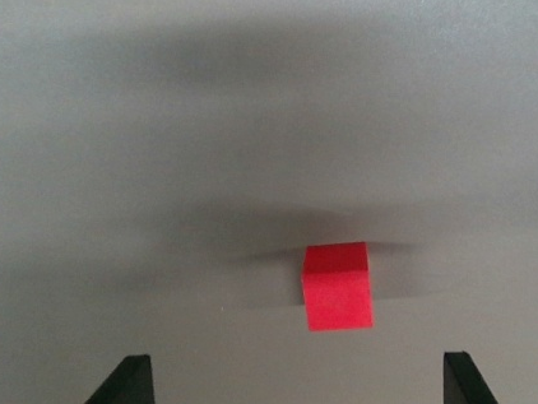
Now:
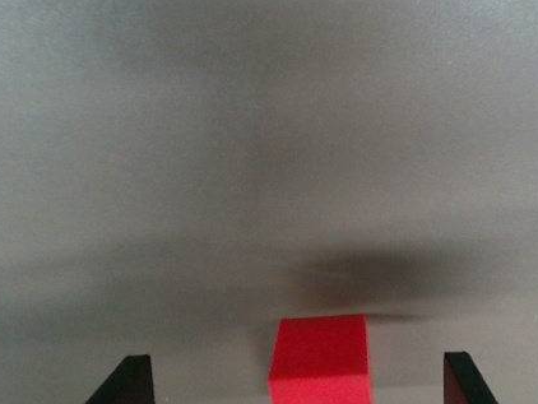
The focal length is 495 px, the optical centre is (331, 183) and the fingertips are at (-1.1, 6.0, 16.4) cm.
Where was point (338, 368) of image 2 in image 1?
[346, 268]
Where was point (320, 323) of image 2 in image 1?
[333, 247]
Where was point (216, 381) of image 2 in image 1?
[255, 294]
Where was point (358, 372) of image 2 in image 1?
[362, 270]
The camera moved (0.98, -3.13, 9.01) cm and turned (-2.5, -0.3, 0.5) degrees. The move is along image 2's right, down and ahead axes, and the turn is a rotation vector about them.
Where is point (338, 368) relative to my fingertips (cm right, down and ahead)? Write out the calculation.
Match in image 1: (346, 268)
Lens distortion: small
With the camera's turn undone = (346, 268) rotated by (2.5, 0.3, -0.5) degrees = (349, 246)
Disparity in y = 246 − 368 = -122 px
Pixels from centre = 246 − 183 = 63 px
Depth = (focal length × move down − pixels from centre × move ahead) ÷ disparity = (495 × (-3.13) − 63 × 9.01) ÷ (-122) = (-1549.35 − 567.63) ÷ (-122) = -2116.98 ÷ (-122) = 17.4 cm
Right of the camera = (x − centre x) × depth ÷ focal length = (338 − 331) × 17.4 ÷ 495 = 0.2 cm
Down from the camera = (y − centre y) × depth ÷ focal length = (368 − 183) × 17.4 ÷ 495 = 6.5 cm
From the fingertips = (right, down, depth) − fingertips = (0.2, 6.5, 17.4) − (-1.1, 6.0, 16.4) = (1.3, 0.5, 1.0) cm
Would closing now pinch that exact spot? maybe
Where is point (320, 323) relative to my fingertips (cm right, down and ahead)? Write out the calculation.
Match in image 1: (333, 247)
Lens distortion: small
With the camera's turn undone = (333, 247) rotated by (2.5, 0.3, -0.5) degrees = (336, 225)
Disparity in y = 225 − 323 = -98 px
Pixels from centre = 225 − 183 = 42 px
Depth = (focal length × move down − pixels from centre × move ahead) ÷ disparity = (495 × (-3.13) − 42 × 9.01) ÷ (-98) = (-1549.35 − 378.42) ÷ (-98) = -1927.77 ÷ (-98) = 19.7 cm
Right of the camera = (x − centre x) × depth ÷ focal length = (320 − 331) × 19.7 ÷ 495 = -0.4 cm
Down from the camera = (y − centre y) × depth ÷ focal length = (323 − 183) × 19.7 ÷ 495 = 5.6 cm
From the fingertips = (right, down, depth) − fingertips = (-0.4, 5.6, 19.7) − (-1.1, 6.0, 16.4) = (0.7, -0.4, 3.3) cm
Would closing now pinch that exact spot? no
